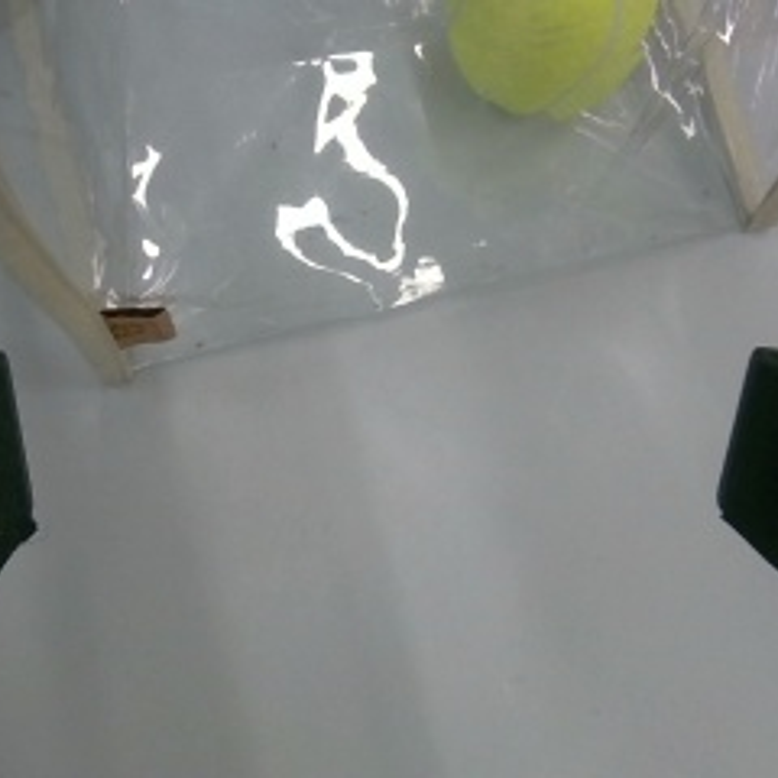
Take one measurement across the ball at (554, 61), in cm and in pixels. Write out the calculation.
True span ≈ 6.7 cm
Opposite edges: (455, 61), (640, 61)
Span in pixels = 640 − 455 = 185 px
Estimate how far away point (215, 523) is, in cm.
23.7
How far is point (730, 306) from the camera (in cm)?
25.4
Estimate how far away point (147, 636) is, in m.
0.232
